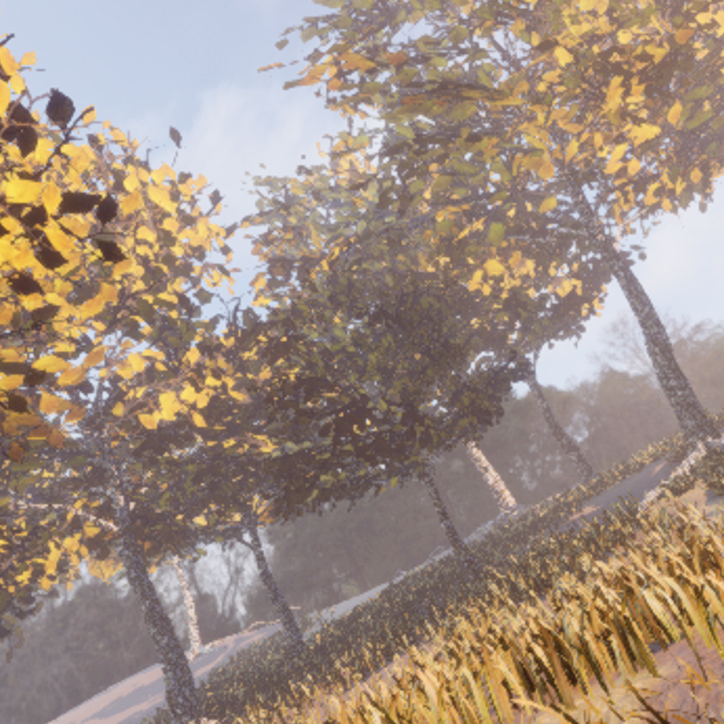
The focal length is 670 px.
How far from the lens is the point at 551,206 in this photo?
33834 mm

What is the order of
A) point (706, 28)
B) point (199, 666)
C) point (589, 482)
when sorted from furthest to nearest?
point (199, 666), point (589, 482), point (706, 28)

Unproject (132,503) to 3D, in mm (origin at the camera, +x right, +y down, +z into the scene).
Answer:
(-13320, 8438, 42361)

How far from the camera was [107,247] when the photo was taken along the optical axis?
670 inches

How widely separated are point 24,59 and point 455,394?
19.9 m

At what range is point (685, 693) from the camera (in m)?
7.09

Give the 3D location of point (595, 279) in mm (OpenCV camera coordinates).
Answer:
(18312, -6444, 49906)

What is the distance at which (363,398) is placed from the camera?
31.5m

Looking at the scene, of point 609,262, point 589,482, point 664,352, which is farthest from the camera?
point 589,482

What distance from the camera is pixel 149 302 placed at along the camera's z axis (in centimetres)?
3627

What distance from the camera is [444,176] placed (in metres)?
32.6

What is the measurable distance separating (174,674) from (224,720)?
3587 millimetres

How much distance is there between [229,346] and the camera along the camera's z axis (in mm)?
42326

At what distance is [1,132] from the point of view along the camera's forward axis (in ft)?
51.3

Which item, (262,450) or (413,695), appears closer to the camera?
(413,695)

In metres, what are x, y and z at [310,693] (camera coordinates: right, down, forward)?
(-2.17, 15.71, 32.41)

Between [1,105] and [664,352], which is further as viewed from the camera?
[664,352]

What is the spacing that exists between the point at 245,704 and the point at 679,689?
3219cm

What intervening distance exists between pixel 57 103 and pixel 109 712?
248 feet

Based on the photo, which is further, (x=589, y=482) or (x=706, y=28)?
(x=589, y=482)

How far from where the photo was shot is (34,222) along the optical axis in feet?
55.9

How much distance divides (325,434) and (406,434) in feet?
12.0

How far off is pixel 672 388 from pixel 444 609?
52.6 feet
